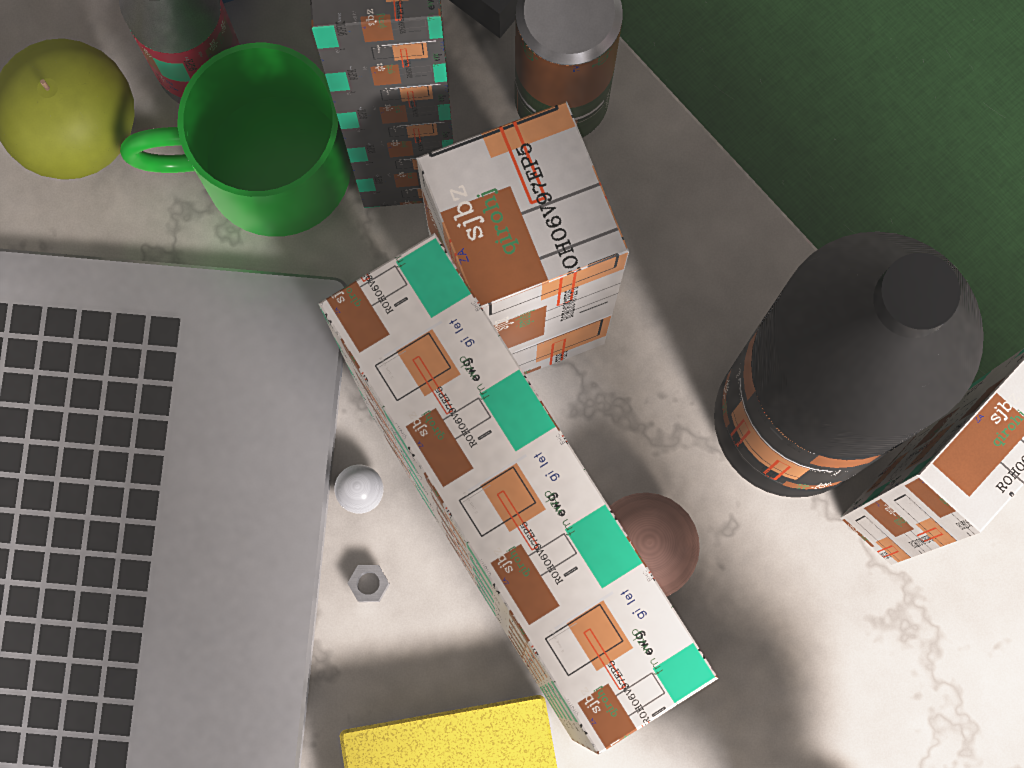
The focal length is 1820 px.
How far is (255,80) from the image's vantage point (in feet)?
3.266

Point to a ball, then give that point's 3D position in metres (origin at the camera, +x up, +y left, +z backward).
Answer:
[358,488], at (-0.055, 0.081, -0.964)

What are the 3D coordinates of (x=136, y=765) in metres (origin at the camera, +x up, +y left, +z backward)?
(-0.200, 0.197, -0.953)

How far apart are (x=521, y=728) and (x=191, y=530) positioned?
0.677 ft

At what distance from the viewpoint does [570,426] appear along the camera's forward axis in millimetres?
997

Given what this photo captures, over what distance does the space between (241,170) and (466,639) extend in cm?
28.9

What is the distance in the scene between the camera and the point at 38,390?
0.987 meters

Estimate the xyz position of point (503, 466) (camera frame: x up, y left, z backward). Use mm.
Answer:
(-32, 3, -702)

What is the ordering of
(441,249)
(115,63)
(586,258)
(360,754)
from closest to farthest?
1. (441,249)
2. (586,258)
3. (360,754)
4. (115,63)

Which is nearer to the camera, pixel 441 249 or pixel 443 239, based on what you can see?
pixel 441 249

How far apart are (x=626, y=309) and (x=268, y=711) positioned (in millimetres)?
291

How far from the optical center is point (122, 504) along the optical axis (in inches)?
38.47

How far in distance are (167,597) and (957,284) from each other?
0.473 metres

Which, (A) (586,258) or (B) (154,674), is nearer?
(A) (586,258)

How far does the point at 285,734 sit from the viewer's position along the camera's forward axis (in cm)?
95.6

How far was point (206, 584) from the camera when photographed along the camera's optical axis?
97.0 centimetres

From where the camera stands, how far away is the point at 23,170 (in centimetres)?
102.1

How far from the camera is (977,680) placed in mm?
974
